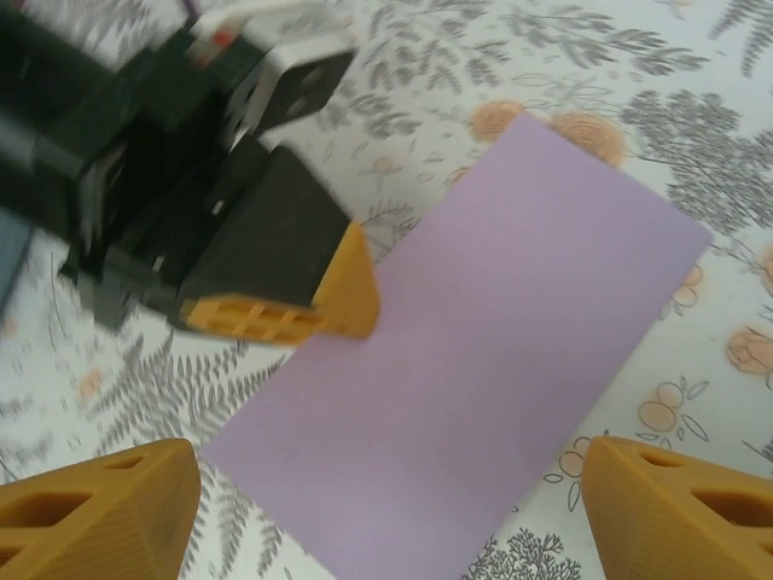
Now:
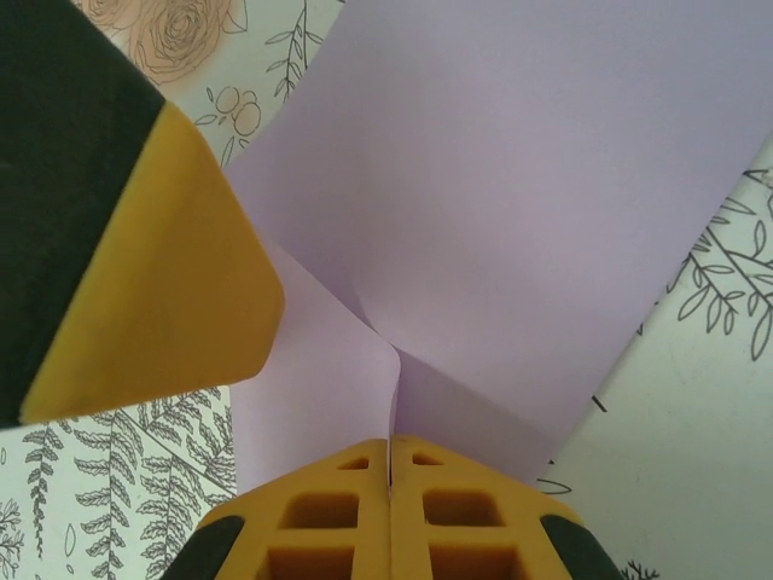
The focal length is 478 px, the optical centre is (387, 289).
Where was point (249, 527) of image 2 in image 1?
on the gripper
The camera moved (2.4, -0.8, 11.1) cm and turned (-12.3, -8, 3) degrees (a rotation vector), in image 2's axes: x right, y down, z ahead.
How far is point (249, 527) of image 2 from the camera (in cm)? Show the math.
Same point in image 1: it moves with the camera, so can't triangulate
Depth ~ 6.1 cm
